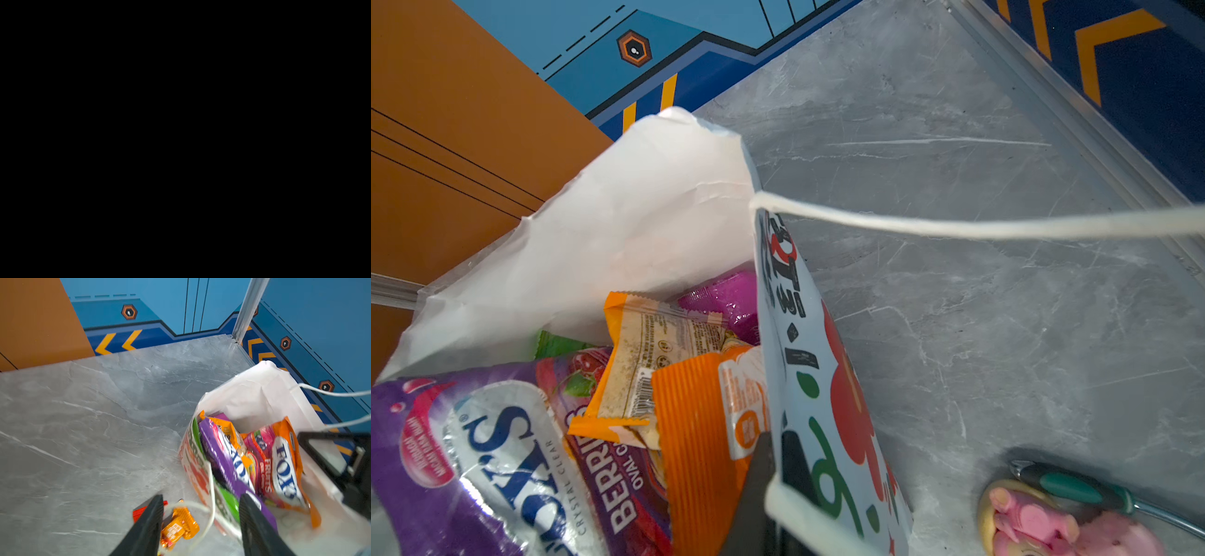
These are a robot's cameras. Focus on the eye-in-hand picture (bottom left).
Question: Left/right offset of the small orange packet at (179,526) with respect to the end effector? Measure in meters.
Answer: Something like 0.043 meters to the left.

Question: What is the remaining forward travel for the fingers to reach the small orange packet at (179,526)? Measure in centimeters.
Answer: 13.0 centimeters or so.

